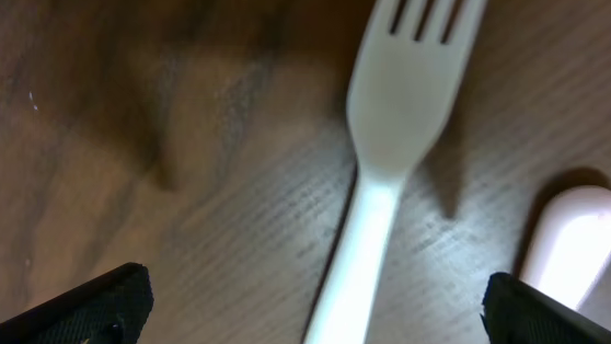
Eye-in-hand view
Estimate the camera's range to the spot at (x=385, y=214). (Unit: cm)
Approximately 10.9 cm

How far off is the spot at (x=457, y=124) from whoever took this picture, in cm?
Approximately 9.5 cm

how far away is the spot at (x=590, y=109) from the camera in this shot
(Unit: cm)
Approximately 9.0 cm

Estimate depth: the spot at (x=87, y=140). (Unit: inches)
Approximately 4.4 in

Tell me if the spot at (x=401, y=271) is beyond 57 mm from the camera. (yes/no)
Yes

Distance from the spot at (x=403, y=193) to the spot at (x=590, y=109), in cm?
Approximately 5.3 cm

